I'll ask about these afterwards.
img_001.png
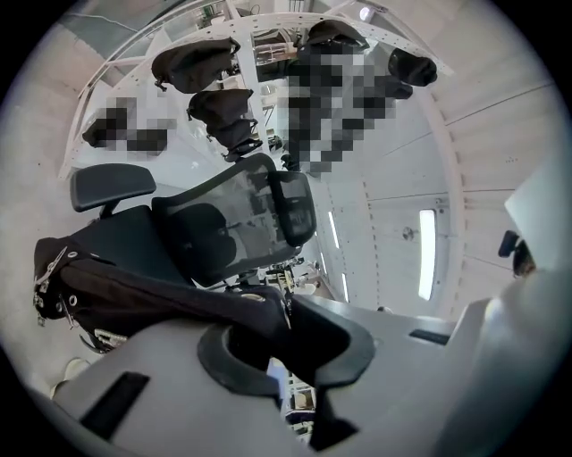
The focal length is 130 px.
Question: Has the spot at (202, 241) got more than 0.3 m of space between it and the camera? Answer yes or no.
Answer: Yes

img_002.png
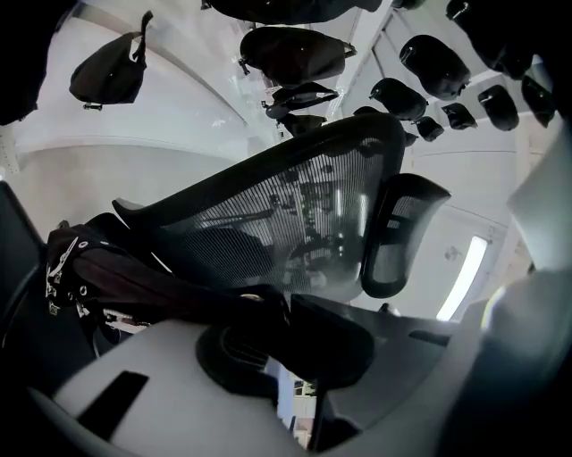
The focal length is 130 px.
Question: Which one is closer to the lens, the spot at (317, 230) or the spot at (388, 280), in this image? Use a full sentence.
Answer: Of the spot at (317, 230) and the spot at (388, 280), the one in front from the camera's view is the spot at (317, 230).

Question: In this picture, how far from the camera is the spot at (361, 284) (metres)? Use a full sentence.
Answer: Measured from the camera, the spot at (361, 284) is 0.38 m away.

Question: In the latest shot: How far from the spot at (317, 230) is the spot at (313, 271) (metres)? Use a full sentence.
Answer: The 3D distance between the spot at (313, 271) and the spot at (317, 230) comes to 0.11 m.

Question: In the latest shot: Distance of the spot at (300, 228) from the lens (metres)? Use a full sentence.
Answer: The camera is separated from the spot at (300, 228) by 0.22 m.

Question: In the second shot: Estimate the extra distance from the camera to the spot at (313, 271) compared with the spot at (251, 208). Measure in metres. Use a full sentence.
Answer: Along the optical axis, the spot at (313, 271) is offset behind the spot at (251, 208) by 0.11 m.

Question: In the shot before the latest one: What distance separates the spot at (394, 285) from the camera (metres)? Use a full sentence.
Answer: The spot at (394, 285) lies at roughly 2.36 m from the camera.

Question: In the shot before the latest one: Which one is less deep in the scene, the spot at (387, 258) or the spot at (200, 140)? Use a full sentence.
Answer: When the spot at (387, 258) and the spot at (200, 140) are compared by distance to the camera, the closer is the spot at (200, 140).

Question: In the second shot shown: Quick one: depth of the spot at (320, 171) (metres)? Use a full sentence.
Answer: The depth at the spot at (320, 171) is 0.17 m.

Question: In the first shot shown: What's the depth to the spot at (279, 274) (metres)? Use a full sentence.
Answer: The camera sees the spot at (279, 274) at a depth of 3.60 m.

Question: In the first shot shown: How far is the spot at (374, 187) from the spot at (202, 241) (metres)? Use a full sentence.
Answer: The 3D distance between the spot at (374, 187) and the spot at (202, 241) comes to 3.01 m.

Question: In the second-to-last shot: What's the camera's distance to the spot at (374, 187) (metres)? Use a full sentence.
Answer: Along the camera's viewing axis, the spot at (374, 187) is 2.42 m out.

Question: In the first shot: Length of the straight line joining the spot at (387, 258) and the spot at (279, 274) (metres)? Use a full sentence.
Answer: Taking depth into account, the spot at (387, 258) and the spot at (279, 274) are 2.71 m apart.

